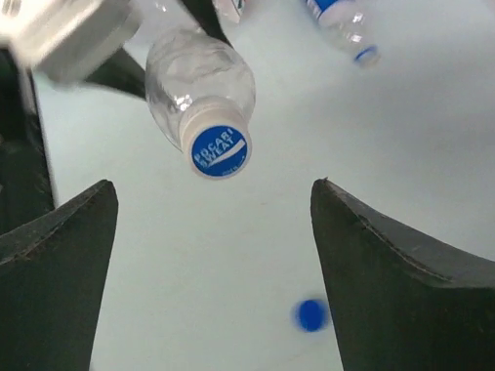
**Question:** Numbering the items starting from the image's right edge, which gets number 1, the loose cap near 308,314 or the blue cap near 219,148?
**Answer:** the loose cap

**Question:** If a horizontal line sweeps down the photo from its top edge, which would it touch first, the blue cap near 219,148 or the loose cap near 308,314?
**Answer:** the blue cap

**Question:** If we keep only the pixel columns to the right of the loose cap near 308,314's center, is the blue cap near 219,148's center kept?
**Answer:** no

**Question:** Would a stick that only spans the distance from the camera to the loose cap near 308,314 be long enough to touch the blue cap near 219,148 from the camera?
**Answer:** yes

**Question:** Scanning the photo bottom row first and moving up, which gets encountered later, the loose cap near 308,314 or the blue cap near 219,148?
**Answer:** the blue cap

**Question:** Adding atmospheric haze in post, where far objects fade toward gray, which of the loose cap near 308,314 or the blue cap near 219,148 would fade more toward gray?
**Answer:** the loose cap

